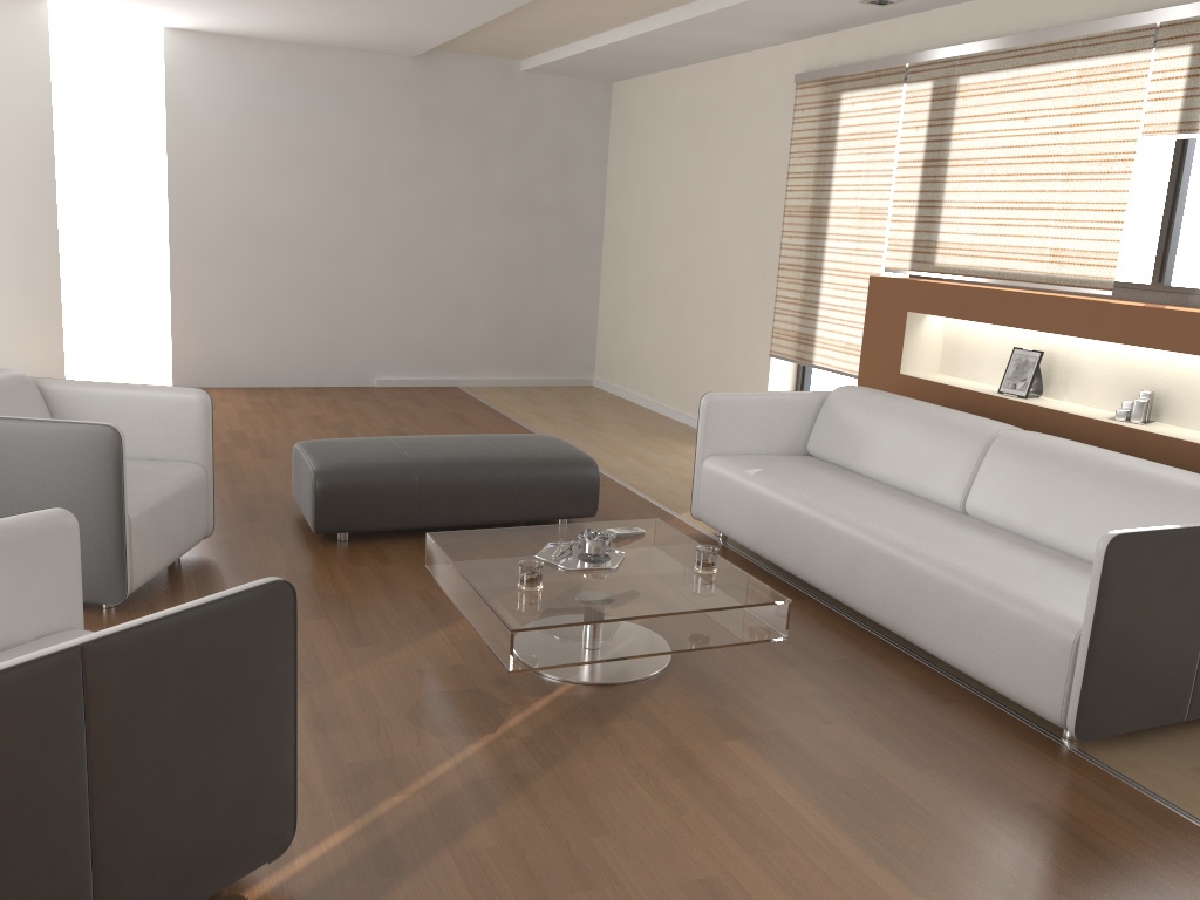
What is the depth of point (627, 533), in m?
3.69
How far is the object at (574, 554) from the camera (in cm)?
343.4
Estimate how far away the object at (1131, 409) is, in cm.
422.0
